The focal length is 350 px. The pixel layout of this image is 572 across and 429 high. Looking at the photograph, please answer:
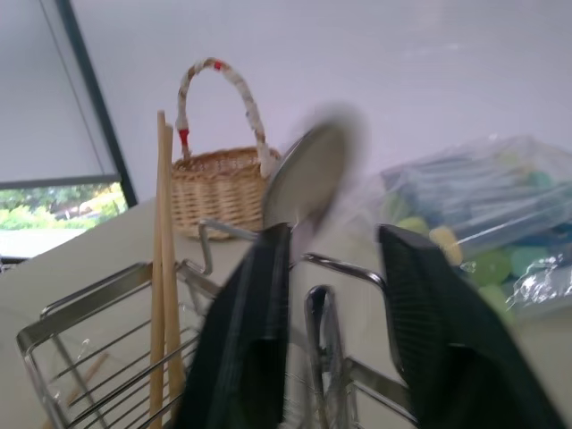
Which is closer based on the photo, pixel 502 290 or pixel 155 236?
pixel 155 236

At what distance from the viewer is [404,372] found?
7.1 centimetres

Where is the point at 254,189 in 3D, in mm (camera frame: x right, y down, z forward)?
(-42, -36, 535)

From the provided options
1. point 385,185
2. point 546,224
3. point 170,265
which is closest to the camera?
point 170,265

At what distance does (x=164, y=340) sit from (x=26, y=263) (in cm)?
52.1

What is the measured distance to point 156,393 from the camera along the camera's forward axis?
179mm

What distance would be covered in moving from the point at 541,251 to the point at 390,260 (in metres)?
0.315

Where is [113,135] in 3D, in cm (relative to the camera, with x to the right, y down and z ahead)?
(-54.0, -25.2, 113.1)

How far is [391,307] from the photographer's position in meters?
0.081

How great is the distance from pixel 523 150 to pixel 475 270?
0.630 feet

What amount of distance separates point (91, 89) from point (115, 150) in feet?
0.641

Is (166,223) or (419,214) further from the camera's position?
(419,214)

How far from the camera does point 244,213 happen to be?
1.743 ft

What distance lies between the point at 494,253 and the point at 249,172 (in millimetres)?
338

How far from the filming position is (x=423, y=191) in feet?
1.299

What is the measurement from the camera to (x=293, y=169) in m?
0.124

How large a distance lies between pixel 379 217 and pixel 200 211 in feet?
0.843

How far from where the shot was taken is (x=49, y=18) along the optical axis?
1.008 metres

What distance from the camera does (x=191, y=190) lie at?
0.521 m

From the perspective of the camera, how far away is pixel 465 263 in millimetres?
321

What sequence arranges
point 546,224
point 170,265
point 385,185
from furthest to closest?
point 385,185 > point 546,224 > point 170,265

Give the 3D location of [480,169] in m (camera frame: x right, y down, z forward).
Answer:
(0.225, -0.050, 0.399)
